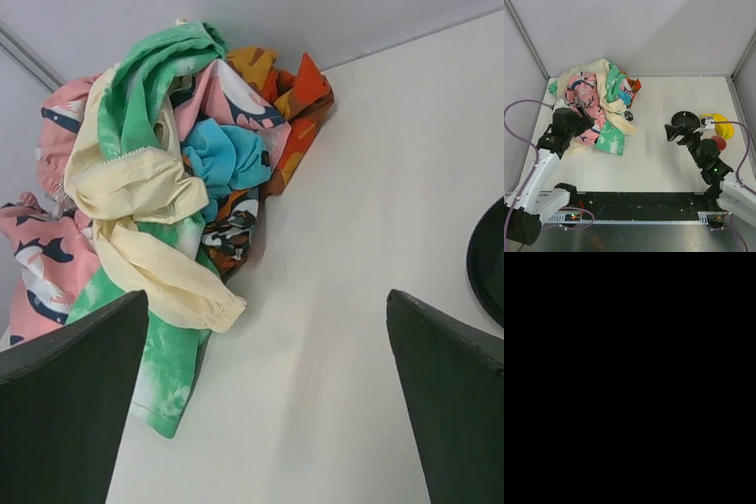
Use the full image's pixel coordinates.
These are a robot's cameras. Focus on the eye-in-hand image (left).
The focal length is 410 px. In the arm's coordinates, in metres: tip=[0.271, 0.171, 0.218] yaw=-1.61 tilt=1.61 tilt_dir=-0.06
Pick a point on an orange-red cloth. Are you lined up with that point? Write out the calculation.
Orange-red cloth: pixel (301, 100)
Going straight down, the gripper lands at: (427, 443)
Error right in the picture ≈ -0.030 m
Error up in the picture ≈ 0.362 m
Picture right, in the arm's axes = (cos(yaw), sin(yaw)) = (cos(-1.61), sin(-1.61)) = (-0.039, -0.999)
Picture up, in the arm's axes = (-sin(yaw), cos(yaw)) = (0.999, -0.039)
Move = error right × picture right + error up × picture up = -0.030 × (-0.039, -0.999) + 0.362 × (0.999, -0.039) = (0.363, 0.016) m
Goal = tip + move = (0.271, 0.171) + (0.363, 0.016) = (0.634, 0.187) m
Distance to move = √(0.363² + 0.016²) = 0.363 m
Lined up (within 0.02 m)? 0.363 ≥ 0.02, so no
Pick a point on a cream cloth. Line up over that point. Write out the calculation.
Cream cloth: pixel (139, 189)
Going straight down, the gripper lands at: (427, 443)
Error right in the picture ≈ -0.173 m
Error up in the picture ≈ 0.217 m
Picture right, in the arm's axes = (cos(yaw), sin(yaw)) = (cos(-1.61), sin(-1.61)) = (-0.039, -0.999)
Picture up, in the arm's axes = (-sin(yaw), cos(yaw)) = (0.999, -0.039)
Move = error right × picture right + error up × picture up = -0.173 × (-0.039, -0.999) + 0.217 × (0.999, -0.039) = (0.224, 0.164) m
Goal = tip + move = (0.271, 0.171) + (0.224, 0.164) = (0.495, 0.335) m
Distance to move = √(0.224² + 0.164²) = 0.278 m
Lined up already (within 0.02 m)? 0.278 ≥ 0.02, so no
